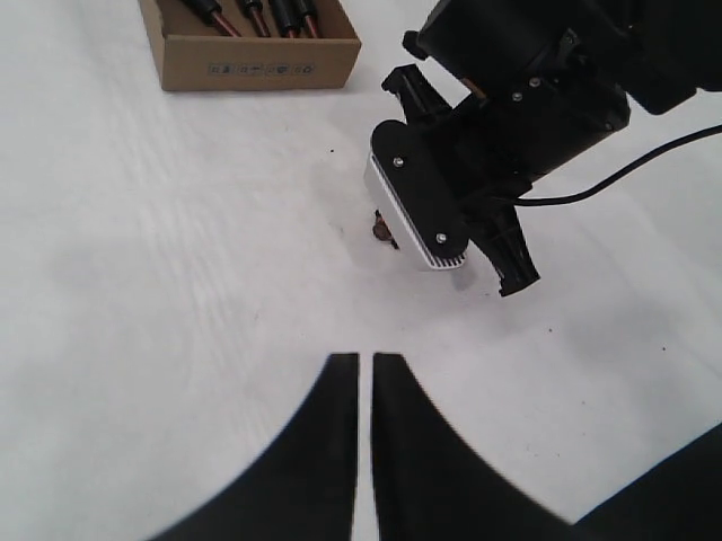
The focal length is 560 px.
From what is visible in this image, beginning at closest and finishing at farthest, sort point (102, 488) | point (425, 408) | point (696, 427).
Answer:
1. point (425, 408)
2. point (102, 488)
3. point (696, 427)

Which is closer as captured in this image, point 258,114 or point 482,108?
point 482,108

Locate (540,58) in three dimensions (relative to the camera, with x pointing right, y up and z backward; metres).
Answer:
(0.082, 0.087, -0.257)

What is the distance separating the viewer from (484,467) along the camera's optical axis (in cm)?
7.7

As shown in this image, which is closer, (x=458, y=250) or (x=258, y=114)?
(x=458, y=250)

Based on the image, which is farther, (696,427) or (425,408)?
(696,427)

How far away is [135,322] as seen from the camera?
0.349 m

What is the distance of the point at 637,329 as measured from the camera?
0.468 meters

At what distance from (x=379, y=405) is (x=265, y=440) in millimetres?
269

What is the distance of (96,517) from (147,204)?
19.6cm

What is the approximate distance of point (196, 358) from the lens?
351mm

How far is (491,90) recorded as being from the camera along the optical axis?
27.7cm

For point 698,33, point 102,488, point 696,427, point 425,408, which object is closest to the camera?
point 425,408

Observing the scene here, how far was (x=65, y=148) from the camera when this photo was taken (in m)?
0.388

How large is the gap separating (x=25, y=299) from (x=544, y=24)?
32.1 cm

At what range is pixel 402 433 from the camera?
0.274 ft

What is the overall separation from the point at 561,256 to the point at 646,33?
11.07 inches

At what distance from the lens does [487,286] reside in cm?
45.0

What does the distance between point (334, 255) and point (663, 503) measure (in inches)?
11.32

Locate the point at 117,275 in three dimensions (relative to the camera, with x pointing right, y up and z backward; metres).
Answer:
(-0.156, -0.019, -0.359)

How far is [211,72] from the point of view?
425 mm

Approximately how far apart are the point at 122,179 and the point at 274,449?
0.356 m

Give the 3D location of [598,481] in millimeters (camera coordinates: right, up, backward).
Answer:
(163, -162, -387)
